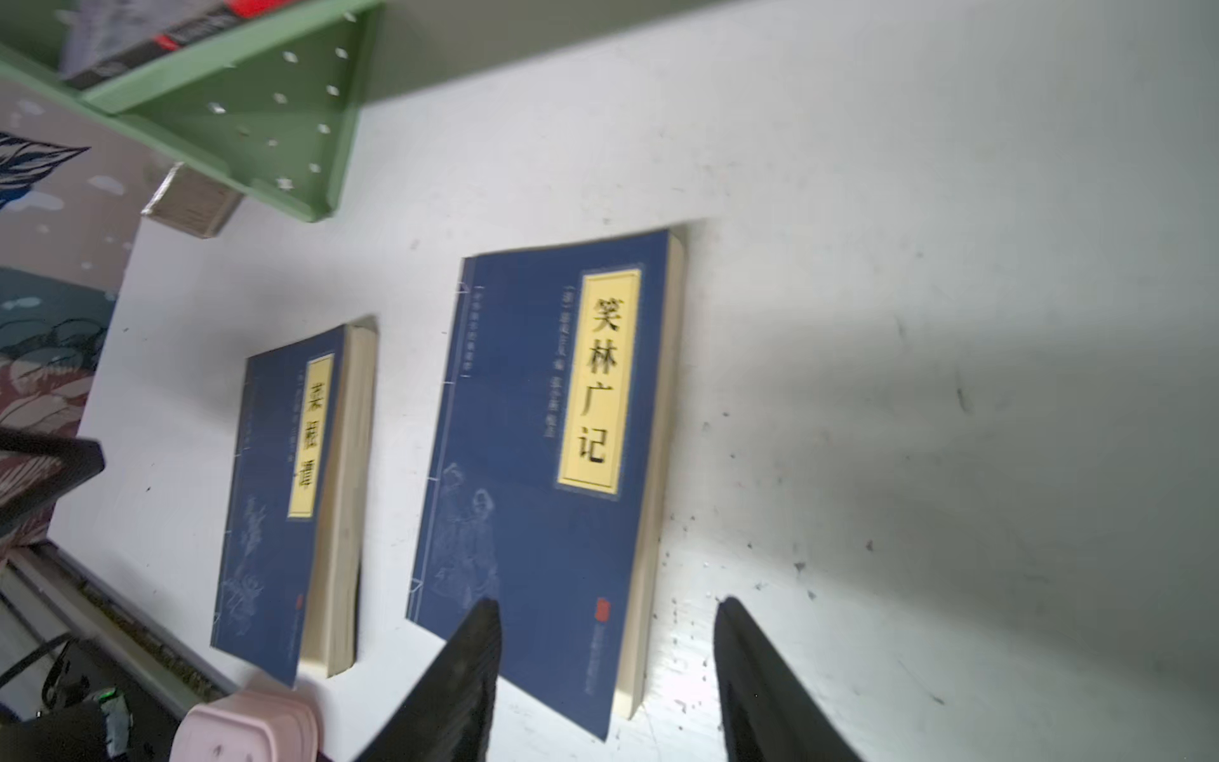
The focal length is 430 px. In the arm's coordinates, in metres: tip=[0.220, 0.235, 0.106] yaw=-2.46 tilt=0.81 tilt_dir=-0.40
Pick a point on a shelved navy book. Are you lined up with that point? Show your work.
Shelved navy book: pixel (539, 530)
Spot straight below the gripper: (704, 552)
Offset right in the picture ≈ -0.067 m
Offset up in the picture ≈ 0.008 m
Picture right, in the arm's axes = (cos(yaw), sin(yaw)) = (cos(-2.46), sin(-2.46)) = (-0.777, -0.630)
Picture up, in the arm's axes = (-sin(yaw), cos(yaw)) = (0.630, -0.777)
Move = offset right · picture right + offset up · picture up = -0.067 · (-0.777, -0.630) + 0.008 · (0.630, -0.777) = (0.057, 0.036) m
Goal = tip + move = (0.220, 0.235) + (0.057, 0.036) = (0.277, 0.271) m
Distance to move = √(0.057² + 0.036²) = 0.067 m
Lined up (within 0.02 m)? 0.067 ≥ 0.02, so no
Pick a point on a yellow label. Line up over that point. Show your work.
Yellow label: pixel (603, 353)
Spot straight below the gripper: (704, 552)
Offset right in the picture ≈ -0.035 m
Offset up in the picture ≈ 0.079 m
Picture right, in the arm's axes = (cos(yaw), sin(yaw)) = (cos(-2.46), sin(-2.46)) = (-0.777, -0.630)
Picture up, in the arm's axes = (-sin(yaw), cos(yaw)) = (0.630, -0.777)
Move = offset right · picture right + offset up · picture up = -0.035 · (-0.777, -0.630) + 0.079 · (0.630, -0.777) = (0.077, -0.039) m
Goal = tip + move = (0.220, 0.235) + (0.077, -0.039) = (0.297, 0.196) m
Distance to move = √(0.077² + (-0.039)²) = 0.086 m
Already lined up (within 0.02 m)? 0.086 ≥ 0.02, so no
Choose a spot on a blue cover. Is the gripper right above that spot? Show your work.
Blue cover: pixel (268, 541)
Spot straight below the gripper: (704, 552)
Offset right in the picture ≈ -0.265 m
Offset up in the picture ≈ -0.006 m (measured parallel to the ground, though from here the point appears above the landing spot)
Picture right, in the arm's axes = (cos(yaw), sin(yaw)) = (cos(-2.46), sin(-2.46)) = (-0.777, -0.630)
Picture up, in the arm's axes = (-sin(yaw), cos(yaw)) = (0.630, -0.777)
Move = offset right · picture right + offset up · picture up = -0.265 · (-0.777, -0.630) + (-0.006) · (0.630, -0.777) = (0.202, 0.172) m
Goal = tip + move = (0.220, 0.235) + (0.202, 0.172) = (0.422, 0.407) m
Distance to move = √(0.202² + 0.172²) = 0.265 m
Lined up (within 0.02 m)? 0.265 ≥ 0.02, so no
